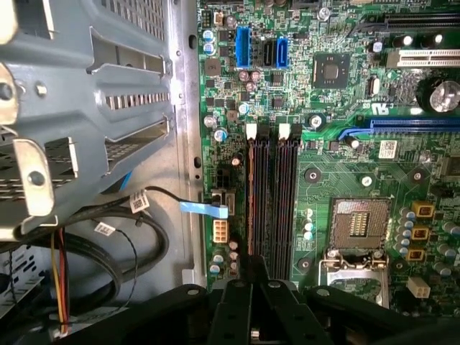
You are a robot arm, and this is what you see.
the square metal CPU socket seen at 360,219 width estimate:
0.043 m
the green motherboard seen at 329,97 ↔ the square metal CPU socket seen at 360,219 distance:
0.096 m
